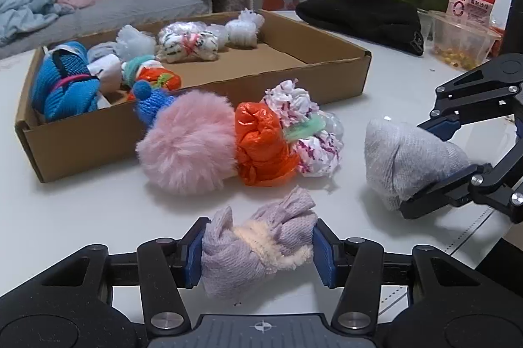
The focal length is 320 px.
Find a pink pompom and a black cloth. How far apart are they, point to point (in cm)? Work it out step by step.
Pink pompom: pixel (186, 142), depth ≈ 17.3 cm
Black cloth: pixel (364, 15), depth ≈ 52.3 cm
Offset in the image plane ≈ 33.7 cm
Depth offset = 52.3 - 17.3 = 35.0 cm
Total distance = sqrt(offset in the image plane^2 + depth offset^2) = sqrt(33.7^2 + 35.0^2) = 48.6 cm
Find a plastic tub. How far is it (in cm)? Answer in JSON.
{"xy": [462, 41], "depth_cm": 45.0}
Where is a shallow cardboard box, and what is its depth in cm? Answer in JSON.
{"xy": [94, 138], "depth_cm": 19.5}
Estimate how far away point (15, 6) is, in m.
0.88
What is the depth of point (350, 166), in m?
0.23
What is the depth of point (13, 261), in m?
0.14
